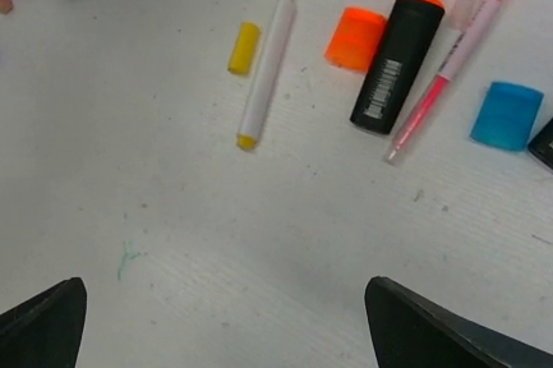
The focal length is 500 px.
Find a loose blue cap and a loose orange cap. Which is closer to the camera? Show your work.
Loose blue cap: at (507, 115), depth ≈ 25.2 cm
Loose orange cap: at (359, 37), depth ≈ 28.2 cm
Compare the depths: 25.2 < 28.2
Answer: loose blue cap
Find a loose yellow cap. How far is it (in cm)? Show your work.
Position in the image: (244, 47)
Opposite edges: (237, 75), (251, 23)
Size in pixels = √((251 - 237)² + (75 - 23)²) = 54 px
Real size ≈ 3.3 cm
Distance = focal length × real size / size in pixels = 500 × 3.3 / 54 = 30.6 cm
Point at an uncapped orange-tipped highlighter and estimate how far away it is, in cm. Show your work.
Position in the image: (397, 61)
Opposite edges: (382, 34), (426, 54)
Size in pixels = √((426 - 382)² + (54 - 34)²) = 48 px
Real size ≈ 2.6 cm
Distance = focal length × real size / size in pixels = 500 × 2.6 / 48 = 27.1 cm
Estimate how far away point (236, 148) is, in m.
0.315
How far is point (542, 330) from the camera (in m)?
0.250
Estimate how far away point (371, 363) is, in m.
0.276
